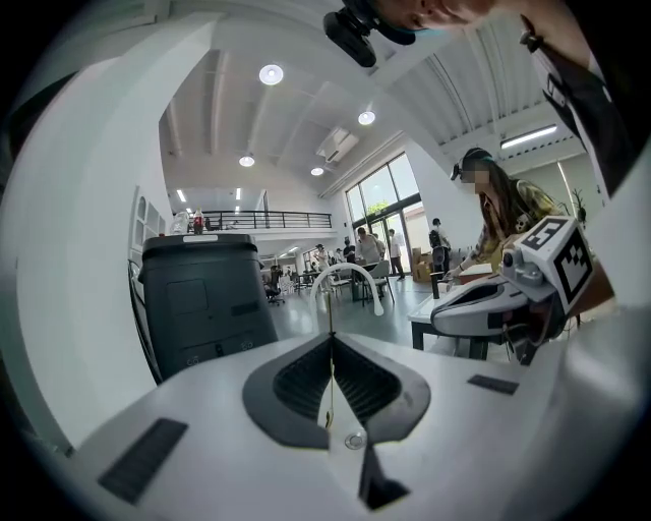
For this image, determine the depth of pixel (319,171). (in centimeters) 545.3 cm.
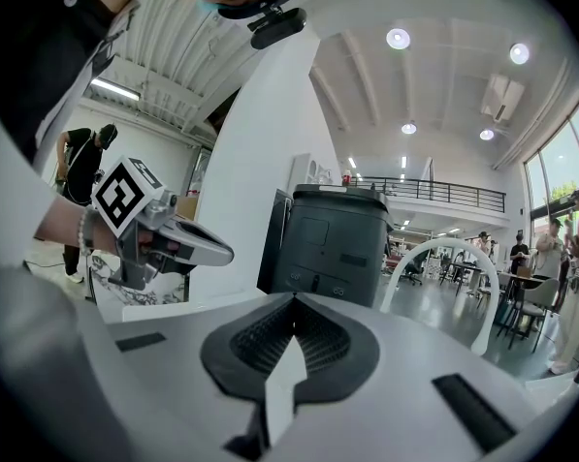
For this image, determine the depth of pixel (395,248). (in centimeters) 404.9 cm.
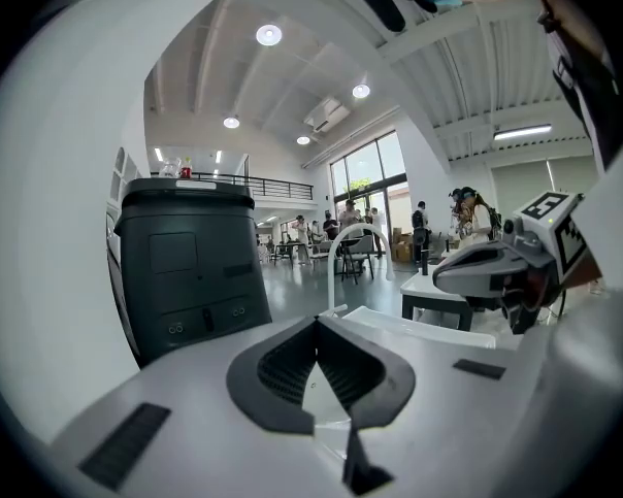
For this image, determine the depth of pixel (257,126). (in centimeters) 451.9 cm.
